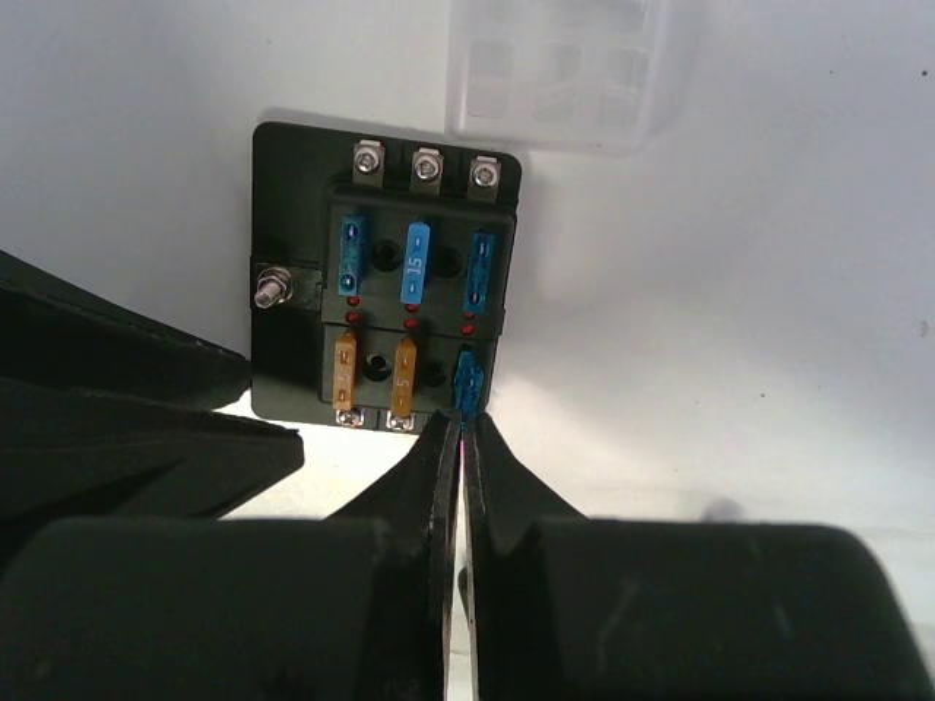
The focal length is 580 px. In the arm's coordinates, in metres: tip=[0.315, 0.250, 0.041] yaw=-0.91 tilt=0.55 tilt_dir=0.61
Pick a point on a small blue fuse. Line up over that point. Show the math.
Small blue fuse: pixel (352, 222)
Spot straight below the gripper: (450, 396)
Offset right in the image ~ -0.024 m
Offset up in the image ~ 0.051 m
Image right, in the arm's axes = (cos(yaw), sin(yaw)) = (cos(-0.91), sin(-0.91)) = (0.614, -0.790)
Image up, in the arm's axes = (-sin(yaw), cos(yaw)) = (0.790, 0.614)
Move = offset right * image right + offset up * image up = -0.024 * (0.614, -0.790) + 0.051 * (0.790, 0.614) = (0.026, 0.050) m
Target = tip + move = (0.315, 0.250) + (0.026, 0.050) = (0.341, 0.300) m
Distance to move = sqrt(0.026**2 + 0.050**2) = 0.056 m
Lined up to begin with (within 0.02 m)? 0.056 >= 0.02, so no
